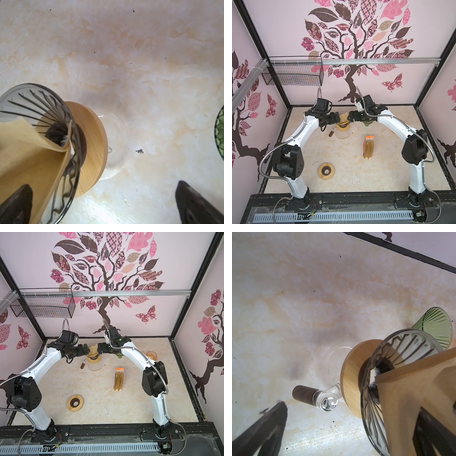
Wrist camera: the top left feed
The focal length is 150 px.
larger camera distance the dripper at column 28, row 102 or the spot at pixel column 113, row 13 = The spot at pixel column 113, row 13.
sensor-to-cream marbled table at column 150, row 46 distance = 27.4 cm.
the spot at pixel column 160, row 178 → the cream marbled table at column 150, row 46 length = 21.2 cm.
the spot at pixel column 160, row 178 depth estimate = 25.0 cm.
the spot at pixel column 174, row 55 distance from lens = 26.0 cm.
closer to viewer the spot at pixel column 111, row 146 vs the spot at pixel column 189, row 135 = The spot at pixel column 189, row 135.
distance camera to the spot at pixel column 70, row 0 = 34.6 cm.
